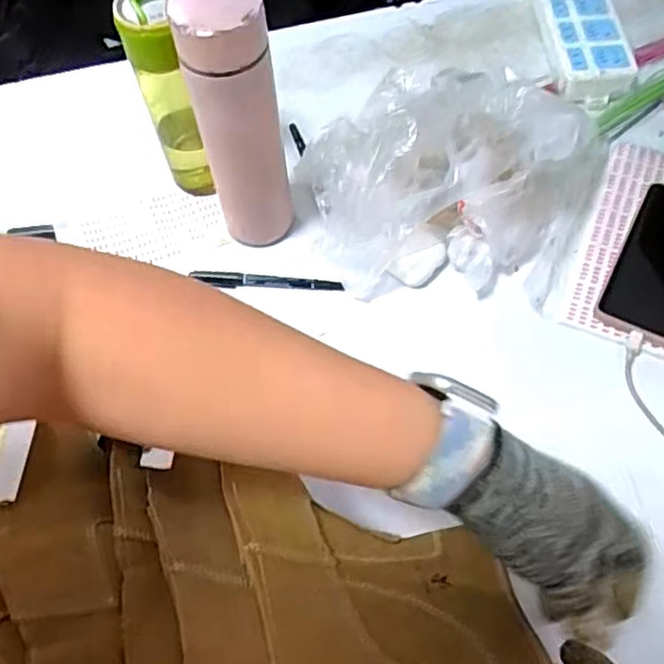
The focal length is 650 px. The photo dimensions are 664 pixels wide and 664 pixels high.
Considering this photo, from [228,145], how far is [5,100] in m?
0.41

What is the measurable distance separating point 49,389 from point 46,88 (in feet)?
2.04

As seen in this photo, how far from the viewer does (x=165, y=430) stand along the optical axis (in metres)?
0.29

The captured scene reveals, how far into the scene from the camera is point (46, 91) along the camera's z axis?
76.8 cm

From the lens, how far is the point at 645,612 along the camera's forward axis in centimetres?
45.8

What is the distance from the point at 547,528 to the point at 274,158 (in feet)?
1.17

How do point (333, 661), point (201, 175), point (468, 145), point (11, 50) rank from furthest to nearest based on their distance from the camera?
1. point (11, 50)
2. point (201, 175)
3. point (468, 145)
4. point (333, 661)

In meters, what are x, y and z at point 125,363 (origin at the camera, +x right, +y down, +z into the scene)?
(-0.084, 0.013, 0.265)

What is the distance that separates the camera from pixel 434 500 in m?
0.31

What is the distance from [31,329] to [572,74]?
24.13 inches

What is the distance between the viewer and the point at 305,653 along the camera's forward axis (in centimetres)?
32.9

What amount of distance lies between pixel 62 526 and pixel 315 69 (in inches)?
23.02

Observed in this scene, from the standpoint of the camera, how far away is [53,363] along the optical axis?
0.26m

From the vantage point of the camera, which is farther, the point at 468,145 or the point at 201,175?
the point at 201,175

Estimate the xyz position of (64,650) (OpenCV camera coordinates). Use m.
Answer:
(-0.134, 0.160, 0.327)

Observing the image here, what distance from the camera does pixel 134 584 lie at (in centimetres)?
34.0

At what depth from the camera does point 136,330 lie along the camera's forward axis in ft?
0.86

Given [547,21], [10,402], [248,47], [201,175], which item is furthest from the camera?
[547,21]

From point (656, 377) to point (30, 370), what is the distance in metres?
0.48

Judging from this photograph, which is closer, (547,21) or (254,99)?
(254,99)

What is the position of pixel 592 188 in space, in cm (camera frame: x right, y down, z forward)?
(25.1, -13.8, 62.6)

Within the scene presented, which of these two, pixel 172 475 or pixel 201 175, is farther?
pixel 201 175

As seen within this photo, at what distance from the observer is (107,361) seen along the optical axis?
0.864ft
